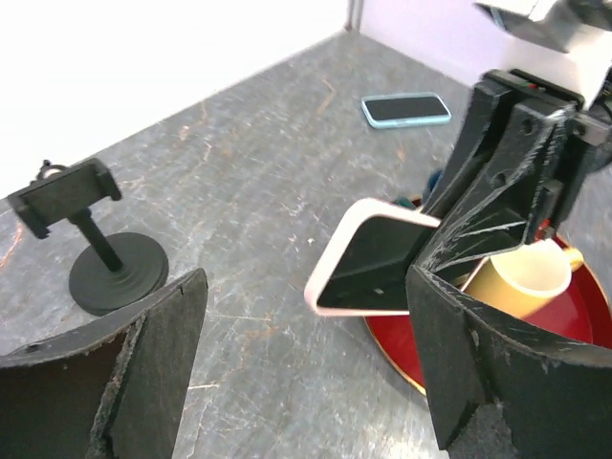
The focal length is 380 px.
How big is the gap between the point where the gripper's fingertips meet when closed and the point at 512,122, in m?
0.146

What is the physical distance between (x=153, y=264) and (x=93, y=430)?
408 mm

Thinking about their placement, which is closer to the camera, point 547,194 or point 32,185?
point 547,194

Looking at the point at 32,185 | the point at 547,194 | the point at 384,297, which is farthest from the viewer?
the point at 32,185

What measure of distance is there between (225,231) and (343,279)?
0.312 m

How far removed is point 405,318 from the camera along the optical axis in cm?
43.9

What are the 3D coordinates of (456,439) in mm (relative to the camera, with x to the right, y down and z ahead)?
(39, 57, 101)

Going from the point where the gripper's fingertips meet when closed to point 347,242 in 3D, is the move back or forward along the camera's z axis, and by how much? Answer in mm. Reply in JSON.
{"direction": "forward", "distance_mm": 58}

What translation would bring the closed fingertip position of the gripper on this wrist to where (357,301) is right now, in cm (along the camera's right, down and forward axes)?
(3.1, 2.7, 9.0)

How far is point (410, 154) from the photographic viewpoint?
2.021 ft

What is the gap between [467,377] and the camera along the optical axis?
0.307 ft

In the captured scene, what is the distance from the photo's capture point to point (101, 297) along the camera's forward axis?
16.61 inches

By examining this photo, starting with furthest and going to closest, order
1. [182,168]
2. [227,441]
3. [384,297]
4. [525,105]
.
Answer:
1. [182,168]
2. [227,441]
3. [384,297]
4. [525,105]

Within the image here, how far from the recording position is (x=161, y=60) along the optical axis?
1.997 feet

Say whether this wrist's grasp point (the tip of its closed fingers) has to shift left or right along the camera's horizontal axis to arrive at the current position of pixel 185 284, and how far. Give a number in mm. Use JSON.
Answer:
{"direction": "left", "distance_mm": 41}

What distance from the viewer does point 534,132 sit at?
0.633 ft

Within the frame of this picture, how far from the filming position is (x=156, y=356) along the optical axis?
0.332ft

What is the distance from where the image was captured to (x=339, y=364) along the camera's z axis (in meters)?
0.408

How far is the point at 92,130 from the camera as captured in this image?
58.9 centimetres

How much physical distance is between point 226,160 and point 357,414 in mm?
404

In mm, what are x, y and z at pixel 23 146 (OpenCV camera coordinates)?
(-411, -120, 529)

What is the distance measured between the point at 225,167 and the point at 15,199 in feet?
1.047

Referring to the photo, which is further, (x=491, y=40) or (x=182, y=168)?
(x=491, y=40)

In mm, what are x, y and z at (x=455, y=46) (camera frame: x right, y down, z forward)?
(294, -376, 757)

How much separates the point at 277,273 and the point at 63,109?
1.308ft

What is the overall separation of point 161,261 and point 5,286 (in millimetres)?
183

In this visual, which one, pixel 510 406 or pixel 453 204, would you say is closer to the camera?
pixel 510 406
